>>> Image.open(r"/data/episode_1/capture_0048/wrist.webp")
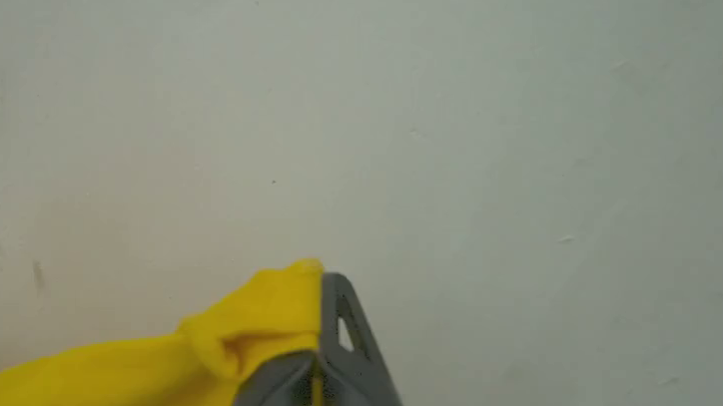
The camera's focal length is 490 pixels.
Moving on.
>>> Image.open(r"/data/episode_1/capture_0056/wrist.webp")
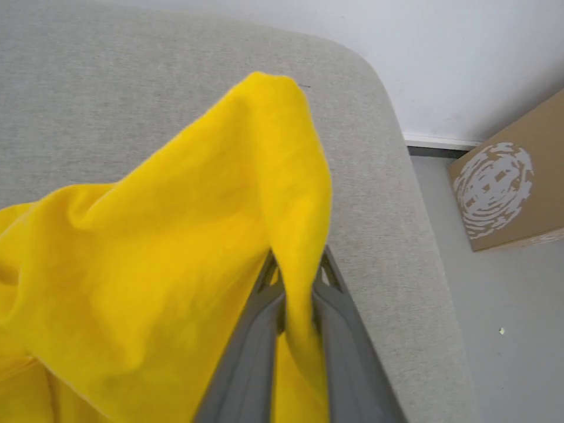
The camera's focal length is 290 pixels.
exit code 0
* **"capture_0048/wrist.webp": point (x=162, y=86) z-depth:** 188mm
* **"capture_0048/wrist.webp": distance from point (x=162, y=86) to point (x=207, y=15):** 32mm
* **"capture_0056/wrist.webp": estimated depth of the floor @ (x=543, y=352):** 629mm
